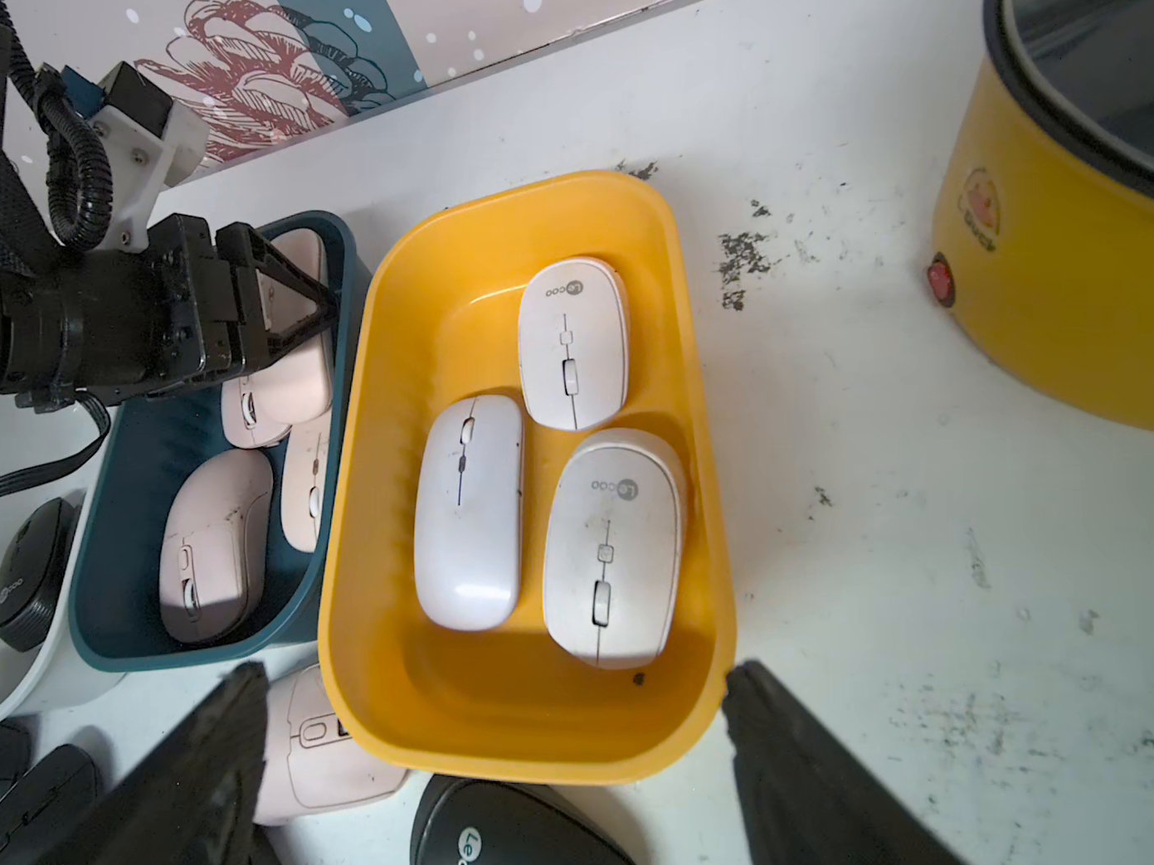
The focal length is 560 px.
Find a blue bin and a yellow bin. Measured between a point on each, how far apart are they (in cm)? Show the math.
Blue bin: pixel (167, 434), depth ≈ 36.1 cm
Yellow bin: pixel (488, 704), depth ≈ 25.4 cm
Difference across the image ≈ 23.4 cm
Depth difference = 36.1 − 25.4 = 10.7 cm
Total distance = √(difference across the image² + depth difference²) = √(23.4² + 10.7²) = 25.7 cm
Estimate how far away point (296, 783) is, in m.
0.24
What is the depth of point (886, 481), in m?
0.24
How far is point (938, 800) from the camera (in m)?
0.19
